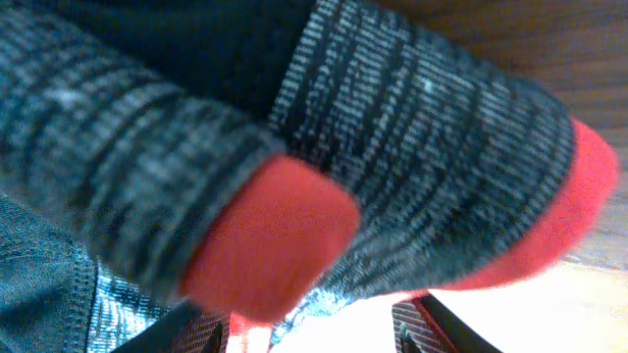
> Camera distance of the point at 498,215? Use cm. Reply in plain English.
About 6.3 centimeters.
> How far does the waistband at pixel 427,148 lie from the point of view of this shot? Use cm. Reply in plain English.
Depth: 6.2 centimeters.
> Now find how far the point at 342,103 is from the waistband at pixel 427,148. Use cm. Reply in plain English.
About 1.8 centimeters.
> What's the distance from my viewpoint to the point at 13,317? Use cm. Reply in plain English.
It's about 11.3 centimeters away.
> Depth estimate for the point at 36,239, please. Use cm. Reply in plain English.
10.6 centimeters.
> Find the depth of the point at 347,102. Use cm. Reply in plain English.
6.2 centimeters or so.
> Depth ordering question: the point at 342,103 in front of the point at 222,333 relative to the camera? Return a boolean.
true
